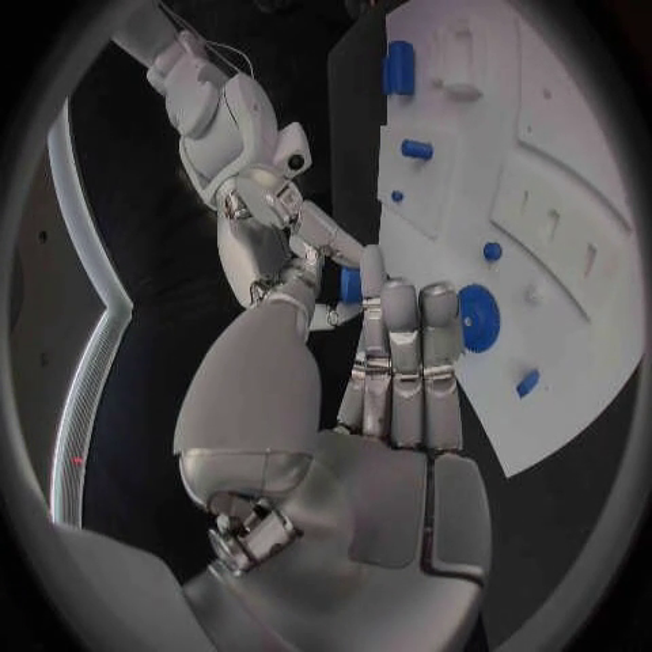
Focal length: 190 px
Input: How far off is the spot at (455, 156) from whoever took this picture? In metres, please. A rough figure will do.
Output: 0.14 m
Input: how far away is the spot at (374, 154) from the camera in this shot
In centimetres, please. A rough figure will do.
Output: 29 cm
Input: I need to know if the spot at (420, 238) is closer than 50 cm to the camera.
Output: yes
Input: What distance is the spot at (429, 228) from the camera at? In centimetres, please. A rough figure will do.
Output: 20 cm
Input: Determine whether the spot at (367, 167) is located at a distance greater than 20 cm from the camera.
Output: yes
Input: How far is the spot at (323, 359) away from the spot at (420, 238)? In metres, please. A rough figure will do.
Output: 0.57 m
